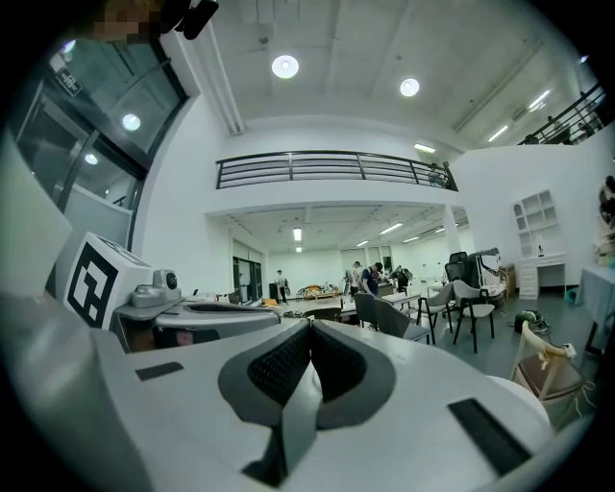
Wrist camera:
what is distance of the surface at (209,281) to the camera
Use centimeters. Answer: About 273.6 cm from the camera.
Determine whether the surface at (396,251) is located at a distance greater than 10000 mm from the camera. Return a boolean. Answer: False
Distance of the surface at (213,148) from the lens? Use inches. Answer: 111.2 in or so.
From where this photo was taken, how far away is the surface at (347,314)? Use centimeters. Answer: The camera is 250.9 cm from the surface at (347,314).
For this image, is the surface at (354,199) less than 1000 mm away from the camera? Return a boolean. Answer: False
